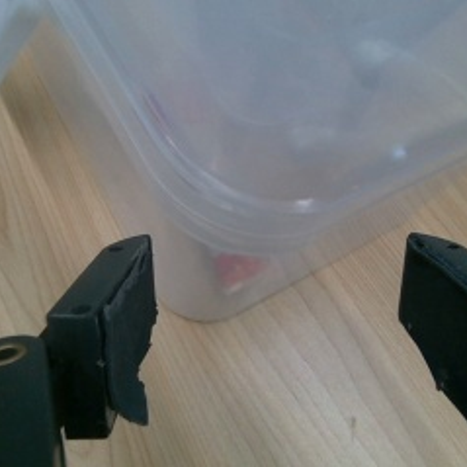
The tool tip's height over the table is 10 cm.
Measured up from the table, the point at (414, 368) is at 0 cm.
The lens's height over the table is 20 cm.
